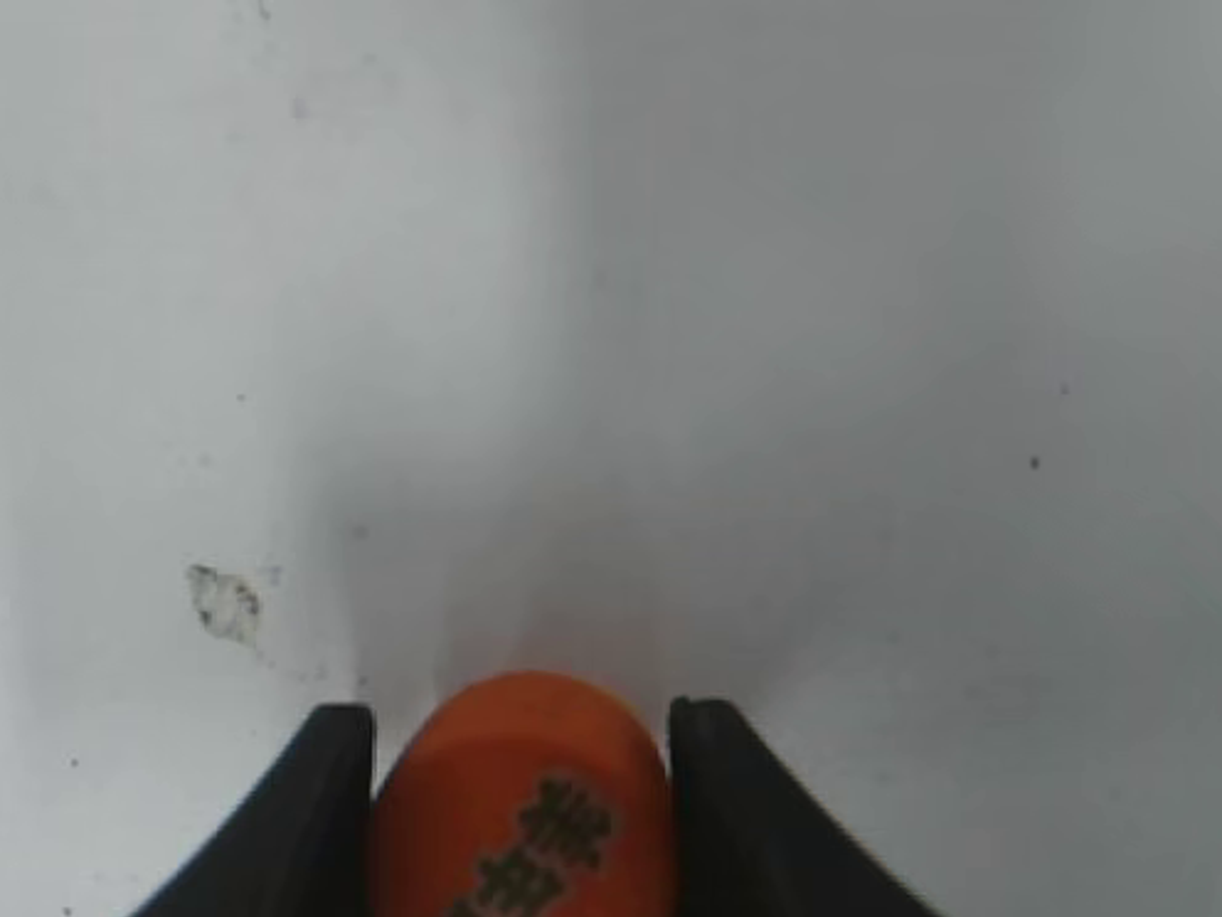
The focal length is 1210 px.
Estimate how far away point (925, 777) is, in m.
0.127
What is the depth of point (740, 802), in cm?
9.6
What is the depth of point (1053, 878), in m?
0.129
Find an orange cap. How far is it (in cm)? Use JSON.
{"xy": [523, 819], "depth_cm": 10.3}
